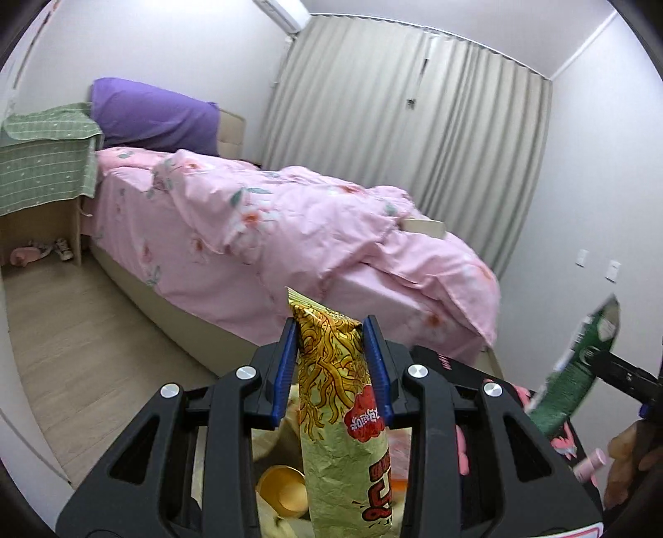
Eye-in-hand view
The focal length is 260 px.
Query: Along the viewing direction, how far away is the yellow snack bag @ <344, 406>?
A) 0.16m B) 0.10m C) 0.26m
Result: B)
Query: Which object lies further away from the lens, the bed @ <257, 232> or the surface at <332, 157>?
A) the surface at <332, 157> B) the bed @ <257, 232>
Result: A)
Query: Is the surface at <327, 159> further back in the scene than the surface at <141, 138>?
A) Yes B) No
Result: A)
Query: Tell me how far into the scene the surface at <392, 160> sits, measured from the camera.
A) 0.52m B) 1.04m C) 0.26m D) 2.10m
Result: D)
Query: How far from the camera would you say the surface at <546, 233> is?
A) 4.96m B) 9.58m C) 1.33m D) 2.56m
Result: C)
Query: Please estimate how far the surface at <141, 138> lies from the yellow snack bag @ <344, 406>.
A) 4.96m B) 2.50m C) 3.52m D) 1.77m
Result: D)
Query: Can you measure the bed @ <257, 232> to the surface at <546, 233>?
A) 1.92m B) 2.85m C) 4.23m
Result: A)
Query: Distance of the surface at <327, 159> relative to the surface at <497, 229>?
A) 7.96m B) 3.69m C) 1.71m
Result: C)
